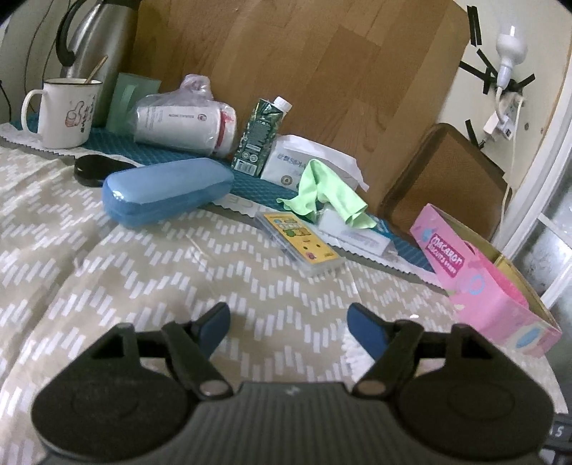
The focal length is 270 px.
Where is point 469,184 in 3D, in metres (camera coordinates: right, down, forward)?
(0.416, -0.143, 0.515)

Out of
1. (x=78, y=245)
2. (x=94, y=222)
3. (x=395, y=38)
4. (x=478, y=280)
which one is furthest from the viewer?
(x=395, y=38)

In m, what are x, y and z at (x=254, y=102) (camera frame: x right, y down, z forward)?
(-0.070, -0.255, 0.425)

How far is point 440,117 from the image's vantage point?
1.502 feet

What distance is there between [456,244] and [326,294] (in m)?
0.26

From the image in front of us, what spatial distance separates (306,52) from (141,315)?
468mm

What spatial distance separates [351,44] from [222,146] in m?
0.30

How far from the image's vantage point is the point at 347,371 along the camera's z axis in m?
0.16

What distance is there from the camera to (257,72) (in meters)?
0.40

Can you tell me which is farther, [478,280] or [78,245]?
[478,280]

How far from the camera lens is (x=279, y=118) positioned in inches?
14.31

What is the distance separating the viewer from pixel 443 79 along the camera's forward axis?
406mm

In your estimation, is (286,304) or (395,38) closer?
(286,304)

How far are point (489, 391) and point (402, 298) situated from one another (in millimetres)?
231

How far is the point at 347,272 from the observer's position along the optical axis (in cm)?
26.4

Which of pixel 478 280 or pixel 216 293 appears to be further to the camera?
pixel 478 280

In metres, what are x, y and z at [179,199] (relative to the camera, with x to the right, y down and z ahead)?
(-0.093, -0.037, 0.202)

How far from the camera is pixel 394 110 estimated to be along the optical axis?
0.45 m

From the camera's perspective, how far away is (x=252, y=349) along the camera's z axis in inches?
5.76

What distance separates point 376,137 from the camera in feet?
1.58

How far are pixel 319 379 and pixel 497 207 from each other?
0.69 meters

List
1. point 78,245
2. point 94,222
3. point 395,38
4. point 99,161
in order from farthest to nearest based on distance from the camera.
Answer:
1. point 395,38
2. point 99,161
3. point 94,222
4. point 78,245

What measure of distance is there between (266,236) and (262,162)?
0.18m
